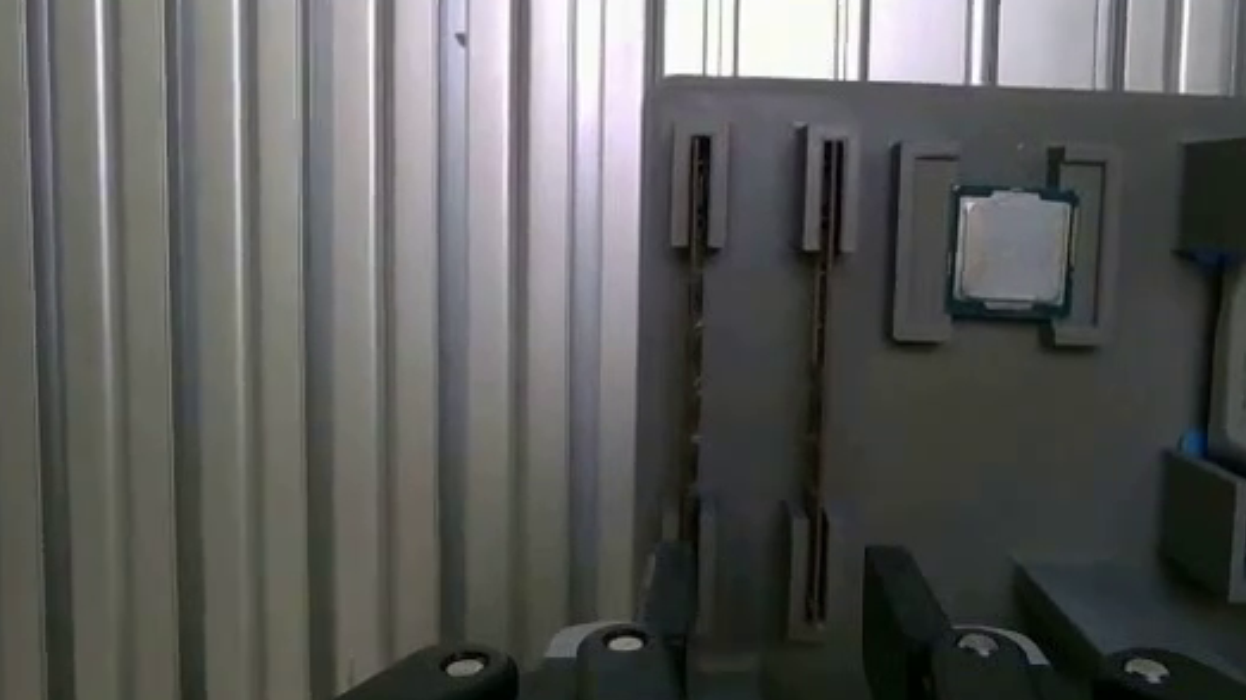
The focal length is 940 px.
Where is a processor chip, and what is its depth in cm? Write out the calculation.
Pixel: (1011, 234)
Endpoints: (1007, 318), (1015, 190)
Size in the image = √((1015 − 1007)² + (318 − 190)²) = 128 px
Actual size ≈ 3.7 cm
Distance from the camera = focal length × actual size ÷ size in the image = 940 × 3.7 ÷ 128 = 27.2 cm
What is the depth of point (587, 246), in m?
0.282
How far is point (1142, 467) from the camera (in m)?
0.284
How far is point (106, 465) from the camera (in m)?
0.281
